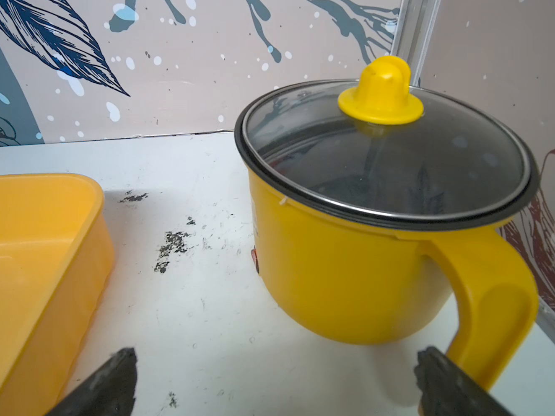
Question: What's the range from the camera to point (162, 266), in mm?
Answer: Approximately 248 millimeters.

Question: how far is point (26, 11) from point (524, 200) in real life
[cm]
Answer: They're about 54.5 centimeters apart.

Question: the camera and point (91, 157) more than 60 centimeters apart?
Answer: no

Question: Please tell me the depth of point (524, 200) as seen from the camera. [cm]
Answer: About 12.7 centimeters.

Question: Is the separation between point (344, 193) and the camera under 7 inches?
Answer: yes

